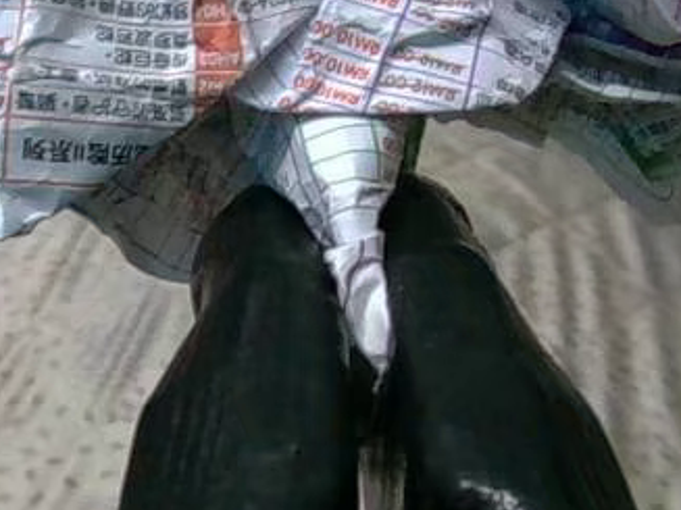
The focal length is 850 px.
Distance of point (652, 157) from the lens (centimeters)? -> 12 centimeters, roughly.
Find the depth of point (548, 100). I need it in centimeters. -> I'd estimate 11 centimeters.
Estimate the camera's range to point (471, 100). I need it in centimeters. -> I'd say 9 centimeters.
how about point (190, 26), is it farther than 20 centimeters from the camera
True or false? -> false
